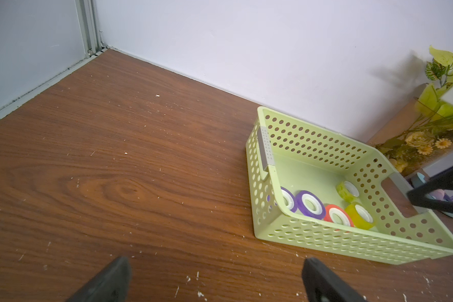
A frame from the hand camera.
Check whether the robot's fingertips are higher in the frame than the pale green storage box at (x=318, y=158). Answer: No.
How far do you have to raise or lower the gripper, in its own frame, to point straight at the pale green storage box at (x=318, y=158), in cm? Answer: It's 8.4 cm down in the gripper's frame.
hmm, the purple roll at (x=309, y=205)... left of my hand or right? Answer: The answer is right.
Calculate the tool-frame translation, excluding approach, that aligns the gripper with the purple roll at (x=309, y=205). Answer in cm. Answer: The gripper should go 16.6 cm right and 11.6 cm down.
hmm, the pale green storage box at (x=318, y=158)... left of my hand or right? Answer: The answer is right.
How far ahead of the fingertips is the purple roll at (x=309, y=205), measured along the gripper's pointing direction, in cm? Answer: 17.9 cm forward.
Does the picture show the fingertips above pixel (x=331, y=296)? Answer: Yes.
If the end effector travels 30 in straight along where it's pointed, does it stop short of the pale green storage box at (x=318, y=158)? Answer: no
